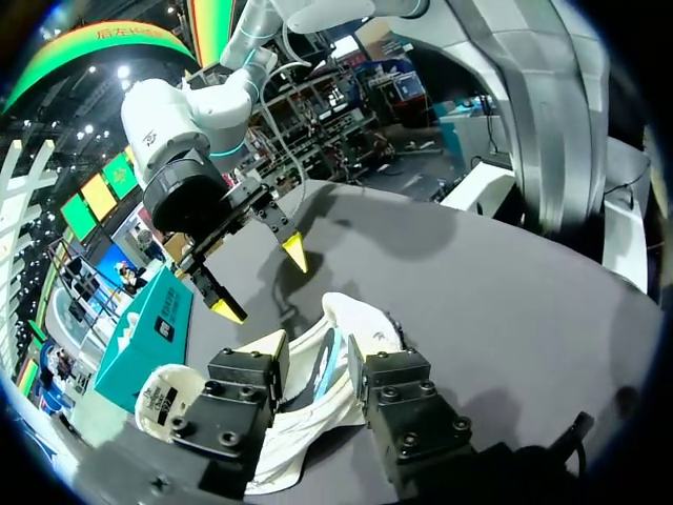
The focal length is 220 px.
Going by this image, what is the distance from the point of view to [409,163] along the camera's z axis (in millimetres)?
2377

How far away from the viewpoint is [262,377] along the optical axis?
0.070 meters

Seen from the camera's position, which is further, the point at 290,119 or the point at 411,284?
the point at 290,119

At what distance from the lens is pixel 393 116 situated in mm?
3734

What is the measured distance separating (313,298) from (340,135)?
7.864ft

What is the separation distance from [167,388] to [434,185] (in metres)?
2.109

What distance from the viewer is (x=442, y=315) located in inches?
8.76

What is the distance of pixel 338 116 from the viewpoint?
228.5 centimetres

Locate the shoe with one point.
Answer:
(337, 341)

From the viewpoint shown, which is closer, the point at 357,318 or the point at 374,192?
the point at 357,318

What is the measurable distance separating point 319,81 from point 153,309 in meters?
2.533

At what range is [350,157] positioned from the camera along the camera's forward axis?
2525mm

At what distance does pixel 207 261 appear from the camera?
0.824 meters

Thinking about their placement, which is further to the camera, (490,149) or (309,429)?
(490,149)

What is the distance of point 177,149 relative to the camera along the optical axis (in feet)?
0.615

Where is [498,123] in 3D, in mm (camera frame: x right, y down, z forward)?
(711, -535, 606)

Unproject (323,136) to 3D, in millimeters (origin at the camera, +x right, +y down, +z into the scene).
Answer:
(-60, -1279, 2237)

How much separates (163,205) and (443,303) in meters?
0.298
